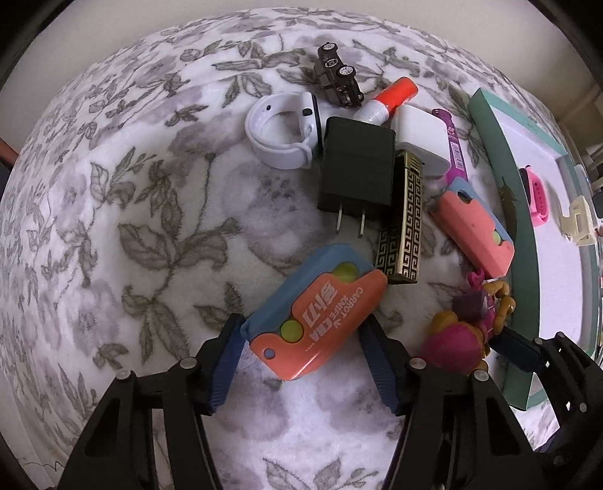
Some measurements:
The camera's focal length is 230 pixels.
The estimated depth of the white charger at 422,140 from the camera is 0.116 metres.
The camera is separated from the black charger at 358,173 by 0.110 metres.
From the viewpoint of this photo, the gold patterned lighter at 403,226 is 0.108 metres away.
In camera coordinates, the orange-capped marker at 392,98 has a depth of 0.128 metres.
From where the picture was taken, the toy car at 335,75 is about 0.124 metres away.
